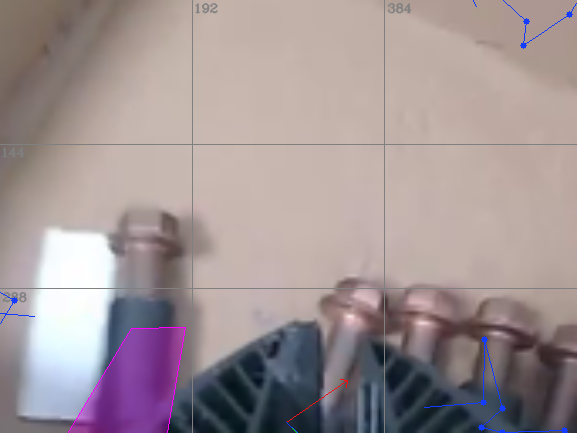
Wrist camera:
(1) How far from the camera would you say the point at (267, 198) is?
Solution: 26.9 cm
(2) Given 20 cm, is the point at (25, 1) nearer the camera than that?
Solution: no
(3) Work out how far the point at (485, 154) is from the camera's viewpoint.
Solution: 28.3 cm
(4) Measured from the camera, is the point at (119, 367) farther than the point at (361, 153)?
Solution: no
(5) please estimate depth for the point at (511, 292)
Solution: 26.5 cm
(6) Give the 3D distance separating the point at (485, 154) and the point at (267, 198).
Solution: 7.3 cm
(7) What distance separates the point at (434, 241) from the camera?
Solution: 26.9 cm
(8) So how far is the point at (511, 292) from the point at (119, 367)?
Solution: 11.5 cm
